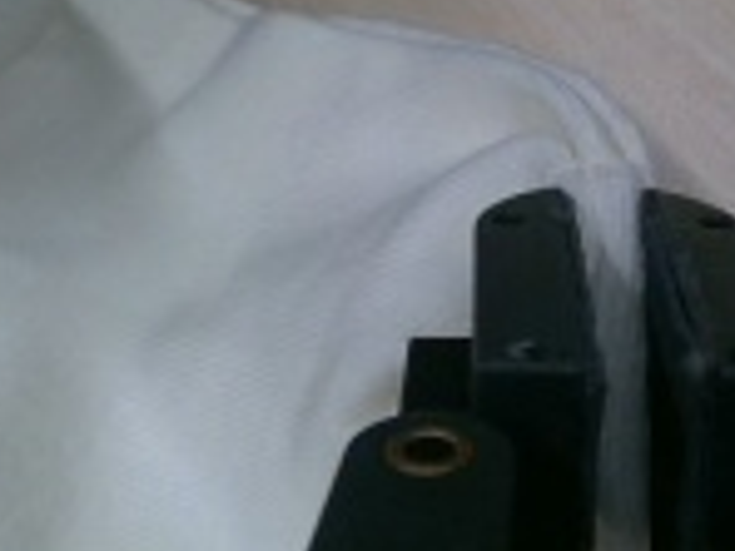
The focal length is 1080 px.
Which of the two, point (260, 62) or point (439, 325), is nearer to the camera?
point (439, 325)

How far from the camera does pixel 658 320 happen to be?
0.08 meters

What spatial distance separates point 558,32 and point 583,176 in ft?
0.16

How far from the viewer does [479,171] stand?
0.11m

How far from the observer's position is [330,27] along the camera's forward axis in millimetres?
139

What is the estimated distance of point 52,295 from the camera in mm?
121

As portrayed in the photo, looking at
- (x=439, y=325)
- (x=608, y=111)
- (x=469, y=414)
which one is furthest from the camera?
(x=608, y=111)

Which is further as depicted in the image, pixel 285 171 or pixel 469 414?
pixel 285 171

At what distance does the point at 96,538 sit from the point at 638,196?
0.192 ft

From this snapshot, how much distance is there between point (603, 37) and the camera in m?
0.14

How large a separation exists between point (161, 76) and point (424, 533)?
0.301 ft

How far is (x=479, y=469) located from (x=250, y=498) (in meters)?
0.04

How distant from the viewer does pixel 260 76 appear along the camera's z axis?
0.13 m

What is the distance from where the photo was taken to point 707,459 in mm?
71

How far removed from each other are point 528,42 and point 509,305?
0.08 meters

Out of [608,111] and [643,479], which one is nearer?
[643,479]

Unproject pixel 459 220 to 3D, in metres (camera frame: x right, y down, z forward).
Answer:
(0.009, -0.005, 0.105)

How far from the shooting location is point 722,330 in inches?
2.92

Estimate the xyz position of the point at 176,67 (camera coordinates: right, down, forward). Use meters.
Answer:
(-0.024, -0.027, 0.140)

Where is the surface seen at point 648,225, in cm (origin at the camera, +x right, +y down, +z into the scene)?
(2.5, -0.4, 9.2)

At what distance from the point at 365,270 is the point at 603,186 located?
0.03 metres

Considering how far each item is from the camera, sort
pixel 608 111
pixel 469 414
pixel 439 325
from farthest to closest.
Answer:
pixel 608 111 > pixel 439 325 > pixel 469 414

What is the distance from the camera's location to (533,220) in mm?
92
